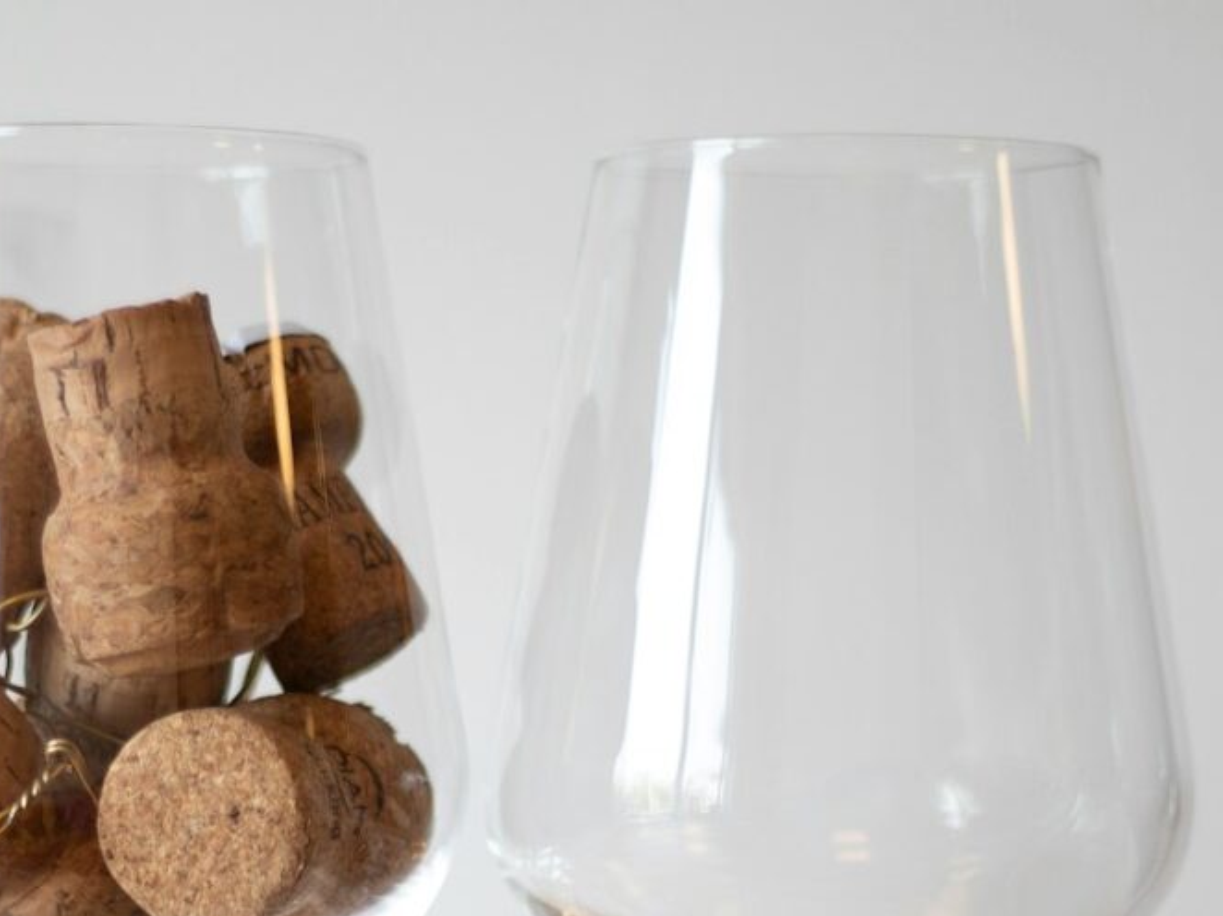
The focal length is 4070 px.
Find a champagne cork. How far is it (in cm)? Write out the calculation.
Pixel: (157, 497)
Endpoints: (111, 311), (198, 663)
Size in pixels = √((198 - 111)² + (663 - 311)²) = 363 px
Physical size ≈ 4.6 cm
Depth = focal length × physical size / size in pixels = 4070 × 4.6 / 363 = 51.6 cm
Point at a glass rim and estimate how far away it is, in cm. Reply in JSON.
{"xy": [135, 130], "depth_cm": 52.5}
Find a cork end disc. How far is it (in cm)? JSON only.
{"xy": [207, 822], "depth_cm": 50.7}
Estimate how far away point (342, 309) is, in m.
0.54
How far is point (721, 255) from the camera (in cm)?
51.3
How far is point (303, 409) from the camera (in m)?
0.53
